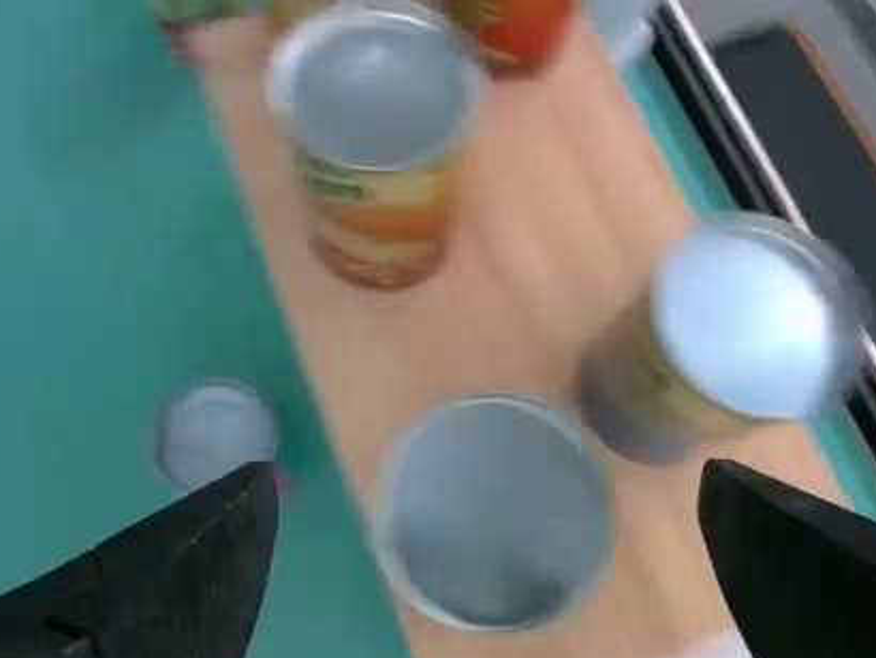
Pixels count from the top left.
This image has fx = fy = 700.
[request] Where should a robot be, left or right of the bare silver lid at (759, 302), to pull it away from the side edge of the picture it's nearest?
[reply] Left.
[request] Should a hand pushing the bare silver lid toward the gripper rest on its right side, camera's view?
[reply] Yes.
